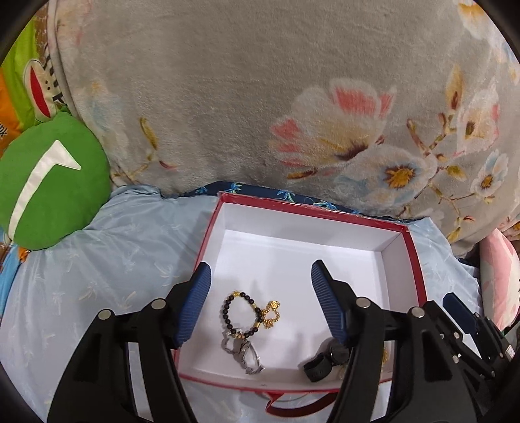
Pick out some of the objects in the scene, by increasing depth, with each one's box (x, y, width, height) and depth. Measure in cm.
black watch: [303, 338, 47, 44]; 21.1 cm
silver bracelet: [222, 331, 43, 44]; 22.5 cm
black bead bracelet: [222, 291, 42, 48]; 23.3 cm
gold bracelet: [261, 301, 19, 28]; 25.5 cm
white red box: [176, 193, 250, 200]; 33.6 cm

